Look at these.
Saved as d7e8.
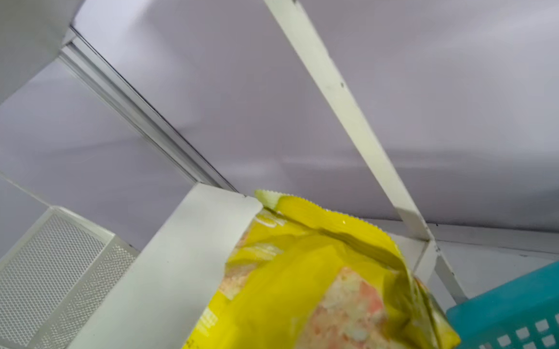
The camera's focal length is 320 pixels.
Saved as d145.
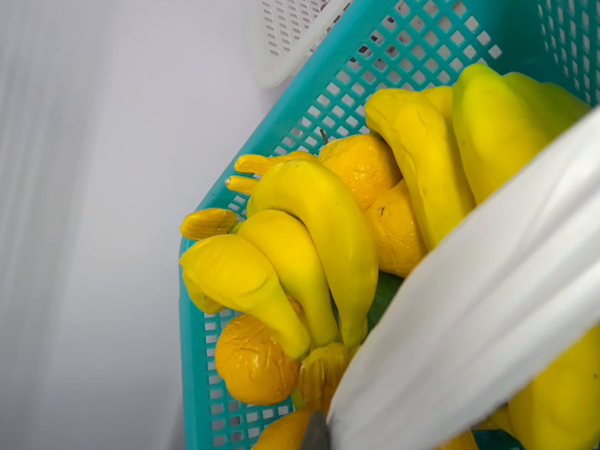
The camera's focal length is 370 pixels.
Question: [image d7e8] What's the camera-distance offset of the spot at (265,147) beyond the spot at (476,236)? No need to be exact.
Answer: 14 centimetres

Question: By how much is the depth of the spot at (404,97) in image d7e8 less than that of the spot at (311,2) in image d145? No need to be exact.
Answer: 13 centimetres

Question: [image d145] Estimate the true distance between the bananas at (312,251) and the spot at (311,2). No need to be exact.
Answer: 30 centimetres

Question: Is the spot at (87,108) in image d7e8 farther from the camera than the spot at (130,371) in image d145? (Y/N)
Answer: Y

